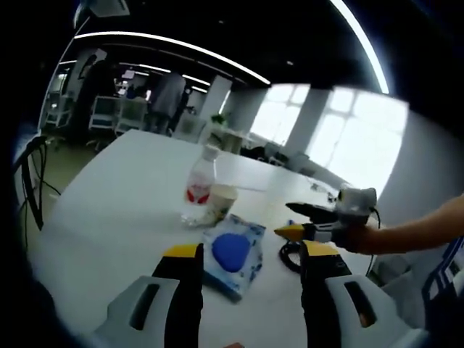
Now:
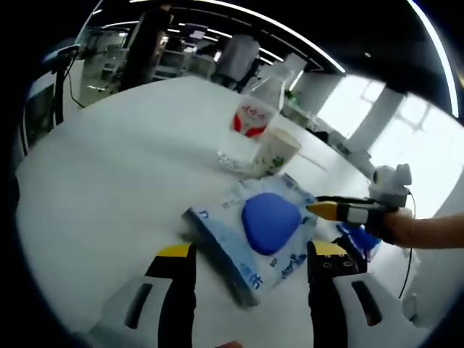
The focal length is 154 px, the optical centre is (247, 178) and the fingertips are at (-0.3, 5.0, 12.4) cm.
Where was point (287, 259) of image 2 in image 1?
[249, 270]
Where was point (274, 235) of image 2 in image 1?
[236, 258]
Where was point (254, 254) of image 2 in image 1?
[228, 273]
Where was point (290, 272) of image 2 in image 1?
[254, 277]
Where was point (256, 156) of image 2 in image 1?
[207, 210]
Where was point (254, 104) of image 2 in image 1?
[199, 183]
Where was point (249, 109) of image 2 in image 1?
[195, 186]
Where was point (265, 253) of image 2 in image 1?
[235, 271]
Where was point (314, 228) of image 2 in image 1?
[262, 245]
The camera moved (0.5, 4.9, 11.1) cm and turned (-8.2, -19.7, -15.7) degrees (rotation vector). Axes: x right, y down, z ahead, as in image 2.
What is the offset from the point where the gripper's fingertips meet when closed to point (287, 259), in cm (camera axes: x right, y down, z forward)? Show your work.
In image 1: (249, 270)
Lens distortion: too large to triangulate
Depth: about 15.6 cm
Right of the camera: about 4.6 cm
Down from the camera: about 9.2 cm
From the fingertips = (right, down, depth) - fingertips = (4.6, 9.2, 15.6) - (-0.3, 5.0, 12.4) = (4.9, 4.2, 3.2) cm
If I closed now, would that point be between the fingertips? no
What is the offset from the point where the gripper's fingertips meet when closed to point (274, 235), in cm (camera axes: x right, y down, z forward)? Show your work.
In image 1: (236, 258)
Lens distortion: small
Without the rotation = (236, 258) rotated by (8.2, 19.7, 15.7) degrees = (271, 234)
Parallax in x = 271 - 274 = -3 px, too small to triangulate
Depth: about 17.1 cm
Right of the camera: about 3.2 cm
Down from the camera: about 6.6 cm
From the fingertips = (right, down, depth) - fingertips = (3.2, 6.6, 17.1) - (-0.3, 5.0, 12.4) = (3.5, 1.6, 4.7) cm
If I closed now, would that point be between the fingertips? no
